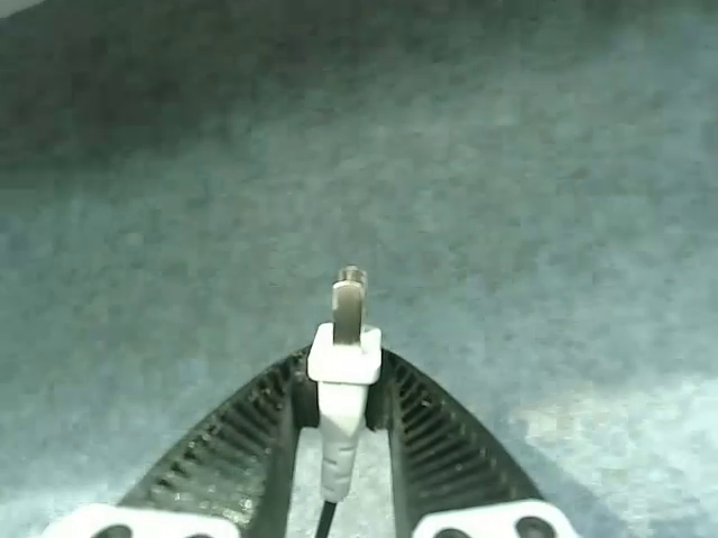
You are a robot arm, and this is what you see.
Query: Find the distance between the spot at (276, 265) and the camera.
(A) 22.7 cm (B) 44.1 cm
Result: A
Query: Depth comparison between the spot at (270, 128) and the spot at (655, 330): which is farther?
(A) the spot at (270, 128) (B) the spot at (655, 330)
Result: A
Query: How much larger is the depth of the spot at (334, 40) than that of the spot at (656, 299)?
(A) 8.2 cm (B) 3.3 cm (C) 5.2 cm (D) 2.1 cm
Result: B
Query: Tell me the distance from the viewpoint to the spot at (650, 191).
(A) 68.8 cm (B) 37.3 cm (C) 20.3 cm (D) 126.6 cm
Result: C
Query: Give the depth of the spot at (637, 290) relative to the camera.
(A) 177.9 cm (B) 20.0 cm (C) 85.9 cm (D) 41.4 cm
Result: B
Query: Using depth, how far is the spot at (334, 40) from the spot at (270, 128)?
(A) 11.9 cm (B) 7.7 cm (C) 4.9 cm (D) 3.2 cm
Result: C
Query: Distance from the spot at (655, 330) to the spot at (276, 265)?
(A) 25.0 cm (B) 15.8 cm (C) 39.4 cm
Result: B
